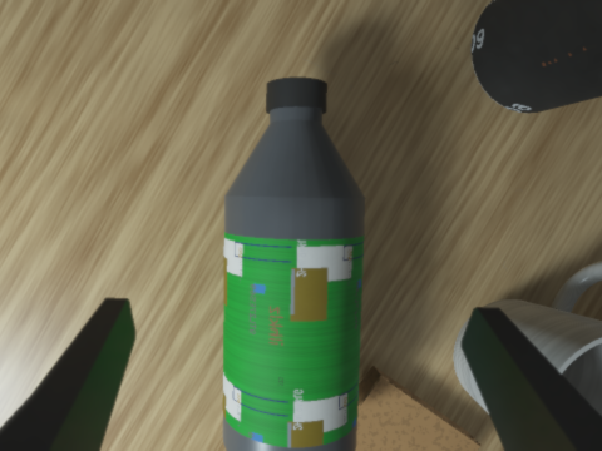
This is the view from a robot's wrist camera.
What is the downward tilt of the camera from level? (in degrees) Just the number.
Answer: 79
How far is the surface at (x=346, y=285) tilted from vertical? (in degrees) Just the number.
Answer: 54
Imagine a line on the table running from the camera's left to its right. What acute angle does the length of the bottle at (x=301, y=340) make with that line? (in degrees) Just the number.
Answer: 89
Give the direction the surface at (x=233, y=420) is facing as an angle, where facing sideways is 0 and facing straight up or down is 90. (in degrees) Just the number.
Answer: 30
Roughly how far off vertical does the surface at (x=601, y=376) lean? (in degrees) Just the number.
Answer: 4
